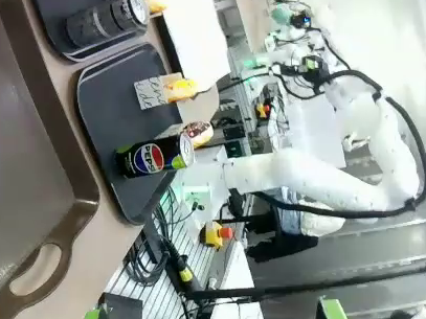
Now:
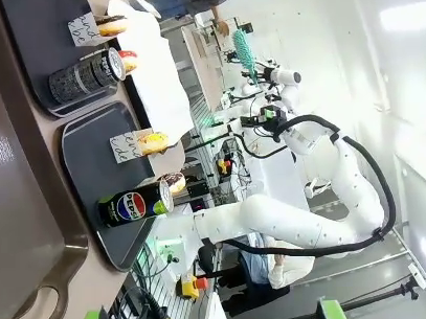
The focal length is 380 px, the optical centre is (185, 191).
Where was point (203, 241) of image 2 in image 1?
[231, 191]
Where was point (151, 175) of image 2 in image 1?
[178, 121]
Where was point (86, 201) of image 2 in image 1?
[101, 151]
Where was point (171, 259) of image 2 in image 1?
[196, 207]
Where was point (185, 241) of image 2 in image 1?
[212, 189]
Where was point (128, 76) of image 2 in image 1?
[157, 17]
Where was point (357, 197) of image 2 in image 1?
[393, 161]
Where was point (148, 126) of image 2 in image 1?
[178, 69]
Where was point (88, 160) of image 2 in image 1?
[107, 106]
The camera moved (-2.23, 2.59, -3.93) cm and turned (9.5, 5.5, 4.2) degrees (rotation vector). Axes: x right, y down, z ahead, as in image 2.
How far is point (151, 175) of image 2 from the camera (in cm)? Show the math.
Same point in image 1: (178, 121)
Lens distortion: small
Corrected for the turn = (178, 121) rotated by (-9.5, -5.5, -4.2) degrees = (139, 187)
Shift in x = 139 − 151 = -12 px
Pixels from centre = 139 − 185 = -46 px
Depth = (focal length × move right − pixels from centre × move ahead) / shift = (380 × (-2.23) − (-46) × (-3.93)) / (-12) = (-847.4 − 180.78) / (-12) = -1028.18 / (-12) = 85.7 cm
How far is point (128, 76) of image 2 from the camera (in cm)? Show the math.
Same point in image 1: (157, 17)
Lens distortion: too large to triangulate
Estimated depth ≈ 85.5 cm
